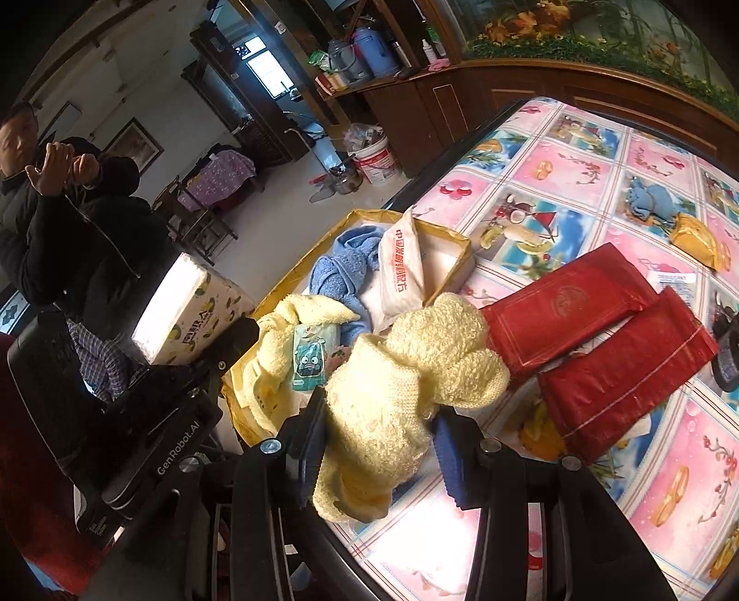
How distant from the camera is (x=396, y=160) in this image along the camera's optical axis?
1.76 meters

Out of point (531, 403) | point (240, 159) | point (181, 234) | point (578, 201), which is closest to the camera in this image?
point (531, 403)

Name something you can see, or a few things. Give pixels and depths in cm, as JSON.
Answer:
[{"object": "yellow knit cloth", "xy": [407, 370], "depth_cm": 8.2}]

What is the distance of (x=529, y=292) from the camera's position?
0.753ft

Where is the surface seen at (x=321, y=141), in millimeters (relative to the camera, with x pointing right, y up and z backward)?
(-723, 2325, -3161)

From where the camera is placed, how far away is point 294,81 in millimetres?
1597

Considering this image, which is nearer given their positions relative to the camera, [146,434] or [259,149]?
[146,434]

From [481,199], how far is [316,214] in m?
1.99

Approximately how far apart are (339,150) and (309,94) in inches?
23.61

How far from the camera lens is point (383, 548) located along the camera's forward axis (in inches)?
7.27

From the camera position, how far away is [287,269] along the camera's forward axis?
1.91 metres

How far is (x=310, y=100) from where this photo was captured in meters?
1.73

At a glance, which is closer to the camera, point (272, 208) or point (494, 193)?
point (494, 193)

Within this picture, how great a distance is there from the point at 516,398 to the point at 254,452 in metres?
0.21

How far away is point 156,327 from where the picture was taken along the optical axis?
0.337 feet

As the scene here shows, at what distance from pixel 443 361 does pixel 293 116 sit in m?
4.29

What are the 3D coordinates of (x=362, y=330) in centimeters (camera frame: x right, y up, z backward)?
(-1.5, -1.3, -29.8)

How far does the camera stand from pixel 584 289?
20.2cm
